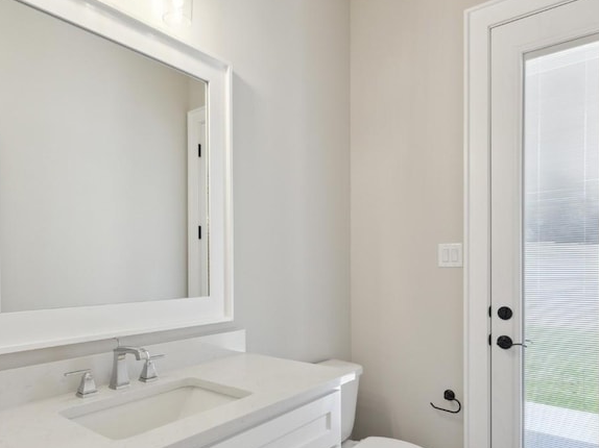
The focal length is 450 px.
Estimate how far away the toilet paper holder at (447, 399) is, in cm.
212.7
